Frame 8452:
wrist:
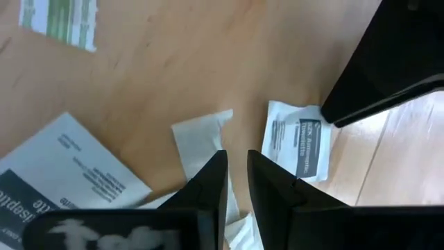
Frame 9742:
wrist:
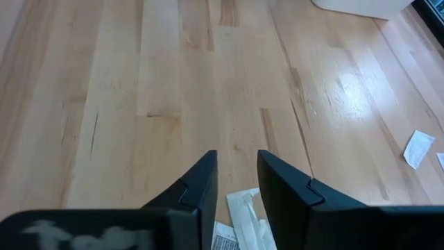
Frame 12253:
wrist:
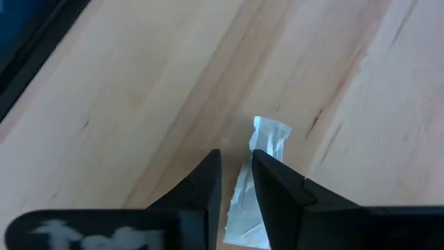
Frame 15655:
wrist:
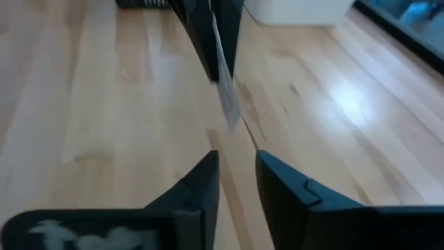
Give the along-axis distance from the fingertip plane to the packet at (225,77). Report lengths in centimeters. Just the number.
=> 2.6
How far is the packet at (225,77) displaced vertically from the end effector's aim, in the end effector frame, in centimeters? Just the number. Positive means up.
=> 3.7
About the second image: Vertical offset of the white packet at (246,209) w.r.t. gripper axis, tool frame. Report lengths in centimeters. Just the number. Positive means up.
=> -8.5
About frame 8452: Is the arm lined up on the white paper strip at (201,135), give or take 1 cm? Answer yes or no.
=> No.
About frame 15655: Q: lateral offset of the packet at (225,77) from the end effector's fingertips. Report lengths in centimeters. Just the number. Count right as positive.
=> -0.8
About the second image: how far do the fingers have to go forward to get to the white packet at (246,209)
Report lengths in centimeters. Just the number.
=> 6.5
